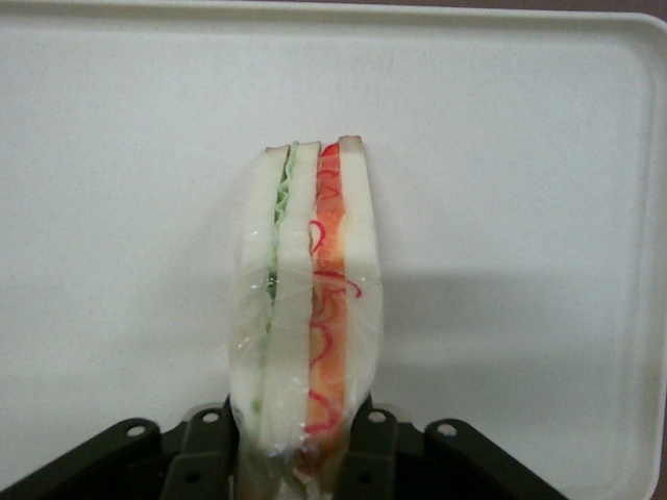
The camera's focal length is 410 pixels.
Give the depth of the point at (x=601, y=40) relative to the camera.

about 201 millimeters

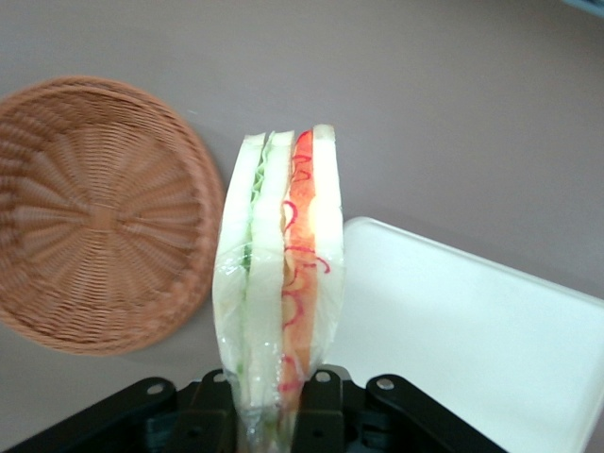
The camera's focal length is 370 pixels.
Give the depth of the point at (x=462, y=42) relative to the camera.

about 422 millimeters

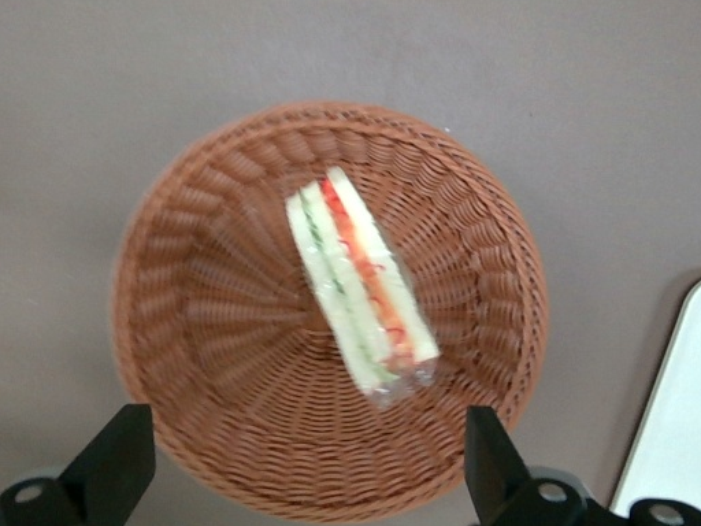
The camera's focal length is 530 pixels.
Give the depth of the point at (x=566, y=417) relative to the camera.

about 424 millimeters

